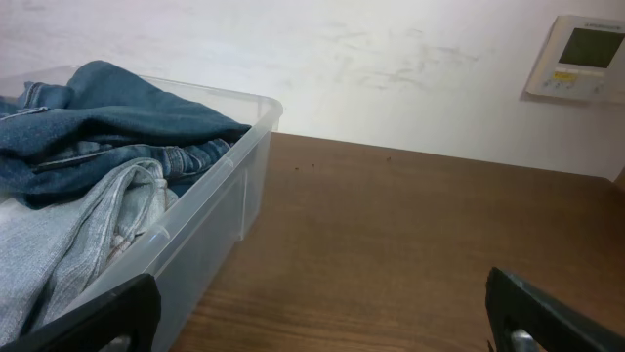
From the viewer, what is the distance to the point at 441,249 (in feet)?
1.242

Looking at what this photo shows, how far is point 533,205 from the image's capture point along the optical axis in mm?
494

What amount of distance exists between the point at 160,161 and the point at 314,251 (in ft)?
0.635

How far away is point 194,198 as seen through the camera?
0.628ft

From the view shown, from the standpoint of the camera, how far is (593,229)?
1.490 feet

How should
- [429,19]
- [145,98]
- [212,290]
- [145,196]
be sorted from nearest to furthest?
[145,196], [212,290], [145,98], [429,19]

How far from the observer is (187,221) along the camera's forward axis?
176mm

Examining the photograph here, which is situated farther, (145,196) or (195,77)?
(195,77)

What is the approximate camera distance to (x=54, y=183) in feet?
0.595

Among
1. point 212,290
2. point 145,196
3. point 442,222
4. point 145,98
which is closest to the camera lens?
point 145,196

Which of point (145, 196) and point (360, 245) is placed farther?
point (360, 245)

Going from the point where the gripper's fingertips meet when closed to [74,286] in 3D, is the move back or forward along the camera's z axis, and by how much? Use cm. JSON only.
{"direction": "forward", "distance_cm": 6.8}

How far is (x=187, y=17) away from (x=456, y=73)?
18.73 inches

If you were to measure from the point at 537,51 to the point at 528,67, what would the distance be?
0.027 meters

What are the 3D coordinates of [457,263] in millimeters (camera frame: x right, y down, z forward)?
(169, 101, 361)

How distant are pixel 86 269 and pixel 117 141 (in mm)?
88

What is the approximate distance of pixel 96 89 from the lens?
344mm

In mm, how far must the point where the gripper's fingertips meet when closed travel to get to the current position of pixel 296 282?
230

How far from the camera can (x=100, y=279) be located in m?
0.132

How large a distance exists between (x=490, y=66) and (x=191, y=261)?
1.841 ft

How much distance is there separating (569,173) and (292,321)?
0.646 m

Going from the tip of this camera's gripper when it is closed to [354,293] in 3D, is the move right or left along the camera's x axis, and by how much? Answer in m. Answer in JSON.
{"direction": "right", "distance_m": 0.044}

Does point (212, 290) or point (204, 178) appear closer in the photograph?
point (204, 178)

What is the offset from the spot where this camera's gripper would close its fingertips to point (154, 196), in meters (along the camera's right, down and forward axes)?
(-0.097, -0.021, 0.104)

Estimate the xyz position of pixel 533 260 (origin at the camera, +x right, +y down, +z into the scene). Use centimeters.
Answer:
(27.1, 10.4, 38.0)

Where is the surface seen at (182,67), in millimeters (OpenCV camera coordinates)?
(-236, -198, 585)

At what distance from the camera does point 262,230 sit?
375 millimetres
